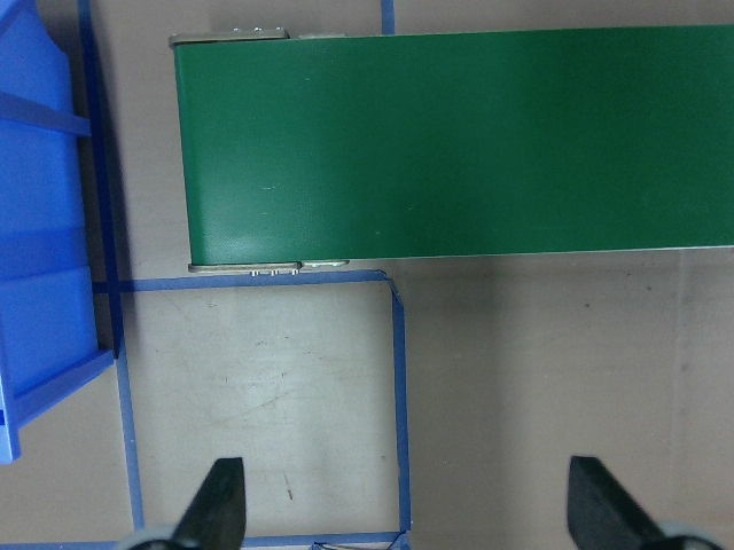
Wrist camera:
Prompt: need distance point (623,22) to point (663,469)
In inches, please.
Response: 15.0

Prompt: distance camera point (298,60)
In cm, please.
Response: 35.9

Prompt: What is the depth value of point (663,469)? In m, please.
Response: 0.471

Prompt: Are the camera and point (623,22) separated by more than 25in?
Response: no

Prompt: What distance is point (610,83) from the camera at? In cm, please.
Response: 36.1

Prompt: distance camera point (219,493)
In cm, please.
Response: 12.4

